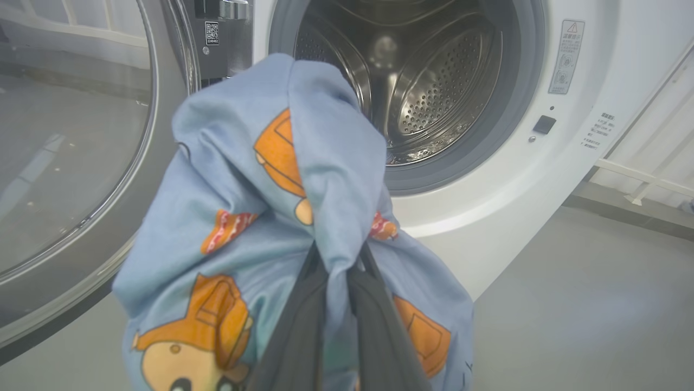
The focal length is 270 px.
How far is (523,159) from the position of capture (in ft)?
1.259

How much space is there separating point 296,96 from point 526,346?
77.9 cm

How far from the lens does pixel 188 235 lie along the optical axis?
0.269 ft

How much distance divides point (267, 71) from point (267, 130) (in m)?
0.023

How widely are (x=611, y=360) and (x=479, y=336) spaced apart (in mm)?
365

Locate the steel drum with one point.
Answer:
(434, 92)

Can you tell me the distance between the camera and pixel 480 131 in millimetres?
384

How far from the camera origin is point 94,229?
209 mm

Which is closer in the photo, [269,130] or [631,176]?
[269,130]

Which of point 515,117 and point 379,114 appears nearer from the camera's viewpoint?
point 515,117

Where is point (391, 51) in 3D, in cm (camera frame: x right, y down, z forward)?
(10.6, -31.6, 60.9)

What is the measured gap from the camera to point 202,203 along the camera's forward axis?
82 millimetres

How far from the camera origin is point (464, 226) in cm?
43.6

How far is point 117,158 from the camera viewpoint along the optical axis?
0.234 meters

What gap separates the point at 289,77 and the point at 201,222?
5.3cm

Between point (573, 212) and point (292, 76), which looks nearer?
point (292, 76)

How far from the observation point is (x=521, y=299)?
705 mm

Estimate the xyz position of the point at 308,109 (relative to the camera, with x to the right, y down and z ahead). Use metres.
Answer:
(-0.011, -0.023, 0.079)
